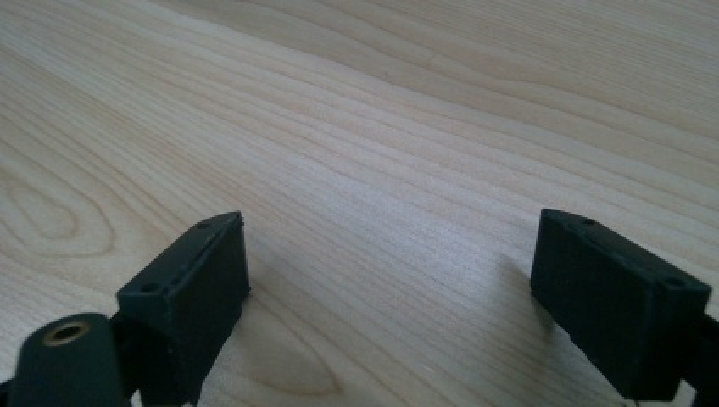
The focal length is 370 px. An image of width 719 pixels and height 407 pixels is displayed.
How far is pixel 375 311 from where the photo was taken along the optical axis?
0.098 meters

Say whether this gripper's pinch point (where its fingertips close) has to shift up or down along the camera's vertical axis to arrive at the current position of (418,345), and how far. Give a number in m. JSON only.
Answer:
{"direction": "down", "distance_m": 0.030}

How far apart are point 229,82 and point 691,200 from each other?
16.2cm

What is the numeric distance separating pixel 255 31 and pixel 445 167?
0.100m

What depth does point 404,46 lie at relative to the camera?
5.92 inches

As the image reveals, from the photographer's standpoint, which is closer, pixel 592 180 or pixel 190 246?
pixel 190 246

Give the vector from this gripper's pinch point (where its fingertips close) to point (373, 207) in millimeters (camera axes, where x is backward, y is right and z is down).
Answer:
(-1, -4, -5)

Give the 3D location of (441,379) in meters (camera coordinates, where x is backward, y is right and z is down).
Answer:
(-0.090, 0.020, 0.043)

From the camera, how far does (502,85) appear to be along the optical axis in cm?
14.0

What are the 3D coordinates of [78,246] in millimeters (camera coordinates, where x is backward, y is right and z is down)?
(-106, -81, 13)

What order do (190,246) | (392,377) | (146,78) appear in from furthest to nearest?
1. (146,78)
2. (392,377)
3. (190,246)

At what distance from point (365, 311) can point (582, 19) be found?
15.8 cm

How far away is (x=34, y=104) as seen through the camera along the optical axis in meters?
0.133

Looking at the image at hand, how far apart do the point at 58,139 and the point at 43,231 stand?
0.036m

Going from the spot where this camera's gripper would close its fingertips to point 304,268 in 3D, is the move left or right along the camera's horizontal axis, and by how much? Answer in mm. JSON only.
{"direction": "left", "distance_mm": 24}

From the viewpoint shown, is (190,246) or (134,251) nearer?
(190,246)

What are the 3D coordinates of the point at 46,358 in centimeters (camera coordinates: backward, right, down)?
(-4.9, -4.2, 2.1)

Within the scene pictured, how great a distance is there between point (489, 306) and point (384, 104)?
0.078 metres

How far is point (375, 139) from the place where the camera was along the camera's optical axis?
0.127 metres

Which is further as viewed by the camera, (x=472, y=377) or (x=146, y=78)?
(x=146, y=78)

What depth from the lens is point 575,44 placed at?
151mm

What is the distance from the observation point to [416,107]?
0.439 feet

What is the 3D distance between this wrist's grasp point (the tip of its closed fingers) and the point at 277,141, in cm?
4.8

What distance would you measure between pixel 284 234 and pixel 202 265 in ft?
0.145

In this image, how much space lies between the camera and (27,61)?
145mm

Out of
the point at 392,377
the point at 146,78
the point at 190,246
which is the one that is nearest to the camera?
the point at 190,246

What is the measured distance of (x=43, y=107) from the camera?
0.133 meters
